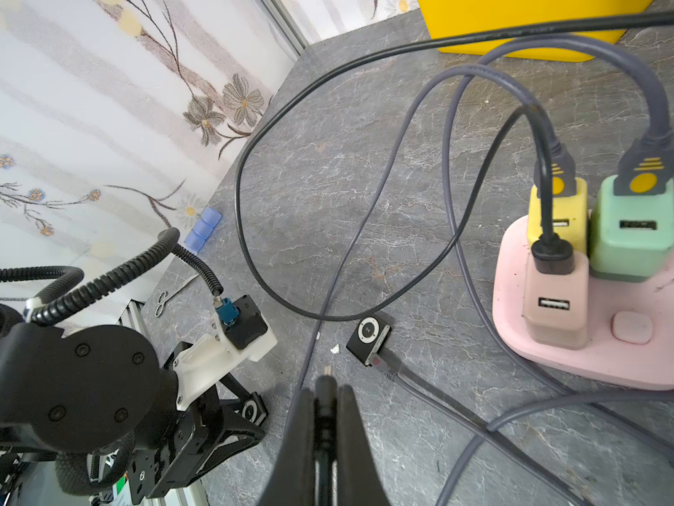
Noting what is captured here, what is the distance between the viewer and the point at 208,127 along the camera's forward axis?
656 mm

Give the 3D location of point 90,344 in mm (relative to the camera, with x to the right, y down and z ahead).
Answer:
(-132, 45, 145)

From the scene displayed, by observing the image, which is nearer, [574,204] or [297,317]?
[574,204]

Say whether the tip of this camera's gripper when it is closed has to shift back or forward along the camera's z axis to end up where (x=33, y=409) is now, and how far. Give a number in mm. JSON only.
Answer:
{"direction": "forward", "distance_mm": 28}

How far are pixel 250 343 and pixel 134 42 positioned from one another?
629 mm

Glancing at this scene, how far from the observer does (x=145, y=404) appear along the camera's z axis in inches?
6.16

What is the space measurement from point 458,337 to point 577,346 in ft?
0.28

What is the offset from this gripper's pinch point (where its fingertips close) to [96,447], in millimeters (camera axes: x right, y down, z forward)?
(-116, 42, 41)

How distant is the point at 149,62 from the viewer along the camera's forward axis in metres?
0.55

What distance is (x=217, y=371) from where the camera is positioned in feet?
0.72

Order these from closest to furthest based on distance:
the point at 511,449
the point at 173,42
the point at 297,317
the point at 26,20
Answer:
the point at 511,449 < the point at 297,317 < the point at 26,20 < the point at 173,42

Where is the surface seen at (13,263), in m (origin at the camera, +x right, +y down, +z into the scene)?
(-0.613, 0.019, 0.503)

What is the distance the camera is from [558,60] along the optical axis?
0.29 metres

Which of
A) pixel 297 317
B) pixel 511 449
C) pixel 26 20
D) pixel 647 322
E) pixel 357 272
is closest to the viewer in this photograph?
pixel 647 322

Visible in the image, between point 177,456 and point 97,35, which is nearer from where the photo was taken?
point 177,456

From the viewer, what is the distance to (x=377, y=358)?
9.99 inches

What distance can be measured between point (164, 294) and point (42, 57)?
0.44 meters

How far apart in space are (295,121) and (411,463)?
0.54m

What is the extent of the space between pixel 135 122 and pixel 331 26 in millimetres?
475

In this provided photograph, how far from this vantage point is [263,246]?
0.45 meters

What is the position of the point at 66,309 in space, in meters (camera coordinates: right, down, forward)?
(-0.139, 0.027, 0.138)

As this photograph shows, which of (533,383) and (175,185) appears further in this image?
(175,185)

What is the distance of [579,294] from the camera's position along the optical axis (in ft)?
0.49

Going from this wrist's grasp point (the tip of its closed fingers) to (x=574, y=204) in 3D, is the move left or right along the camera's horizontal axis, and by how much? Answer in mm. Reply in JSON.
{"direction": "right", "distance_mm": 135}

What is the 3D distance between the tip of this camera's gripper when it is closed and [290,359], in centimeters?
24.5

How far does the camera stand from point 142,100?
0.56 metres

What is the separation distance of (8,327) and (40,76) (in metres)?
0.55
